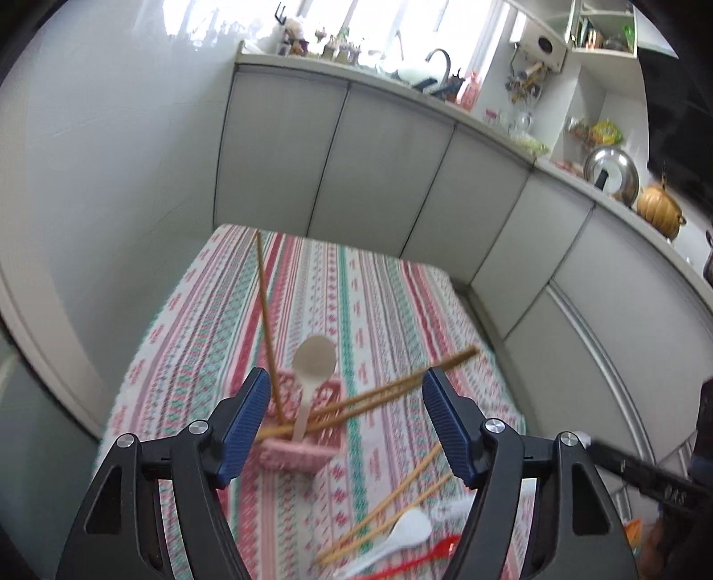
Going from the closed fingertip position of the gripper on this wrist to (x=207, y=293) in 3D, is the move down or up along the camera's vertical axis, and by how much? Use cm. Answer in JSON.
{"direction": "up", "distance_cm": 4.7}

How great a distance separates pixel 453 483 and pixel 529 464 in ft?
1.013

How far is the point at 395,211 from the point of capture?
3.367 feet

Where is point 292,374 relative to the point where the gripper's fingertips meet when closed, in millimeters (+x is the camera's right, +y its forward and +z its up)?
(-51, 111, -32)

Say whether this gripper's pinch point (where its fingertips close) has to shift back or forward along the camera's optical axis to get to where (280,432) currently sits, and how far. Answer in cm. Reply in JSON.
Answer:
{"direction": "forward", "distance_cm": 7.7}

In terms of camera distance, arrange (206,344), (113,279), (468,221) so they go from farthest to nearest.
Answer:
(468,221)
(113,279)
(206,344)

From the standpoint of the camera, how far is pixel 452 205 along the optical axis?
39.87 inches

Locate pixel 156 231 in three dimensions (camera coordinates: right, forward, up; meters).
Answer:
(-0.500, 0.570, 0.180)

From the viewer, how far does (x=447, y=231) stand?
108.8 cm

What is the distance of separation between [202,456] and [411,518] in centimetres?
29.3

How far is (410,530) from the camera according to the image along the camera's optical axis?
223mm

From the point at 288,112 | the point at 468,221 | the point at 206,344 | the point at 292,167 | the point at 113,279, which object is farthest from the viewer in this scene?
the point at 468,221

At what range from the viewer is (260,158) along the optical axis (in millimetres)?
861

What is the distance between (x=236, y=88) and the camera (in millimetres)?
672

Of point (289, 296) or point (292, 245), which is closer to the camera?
point (289, 296)

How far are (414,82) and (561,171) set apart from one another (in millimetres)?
782

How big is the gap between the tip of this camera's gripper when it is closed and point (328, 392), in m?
0.127

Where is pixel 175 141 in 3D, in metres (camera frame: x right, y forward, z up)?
(-0.443, 0.511, 0.409)

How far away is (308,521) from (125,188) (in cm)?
63.6

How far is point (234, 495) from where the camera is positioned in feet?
0.700

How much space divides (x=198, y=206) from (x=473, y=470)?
3.296ft

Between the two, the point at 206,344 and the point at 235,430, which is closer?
the point at 235,430

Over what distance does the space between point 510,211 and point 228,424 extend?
129.0cm

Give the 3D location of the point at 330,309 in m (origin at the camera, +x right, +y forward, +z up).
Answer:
(-0.031, 0.482, -0.015)

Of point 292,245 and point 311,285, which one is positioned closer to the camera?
point 311,285

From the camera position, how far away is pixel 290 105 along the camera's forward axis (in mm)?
741

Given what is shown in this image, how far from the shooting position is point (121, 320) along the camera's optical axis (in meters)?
0.474
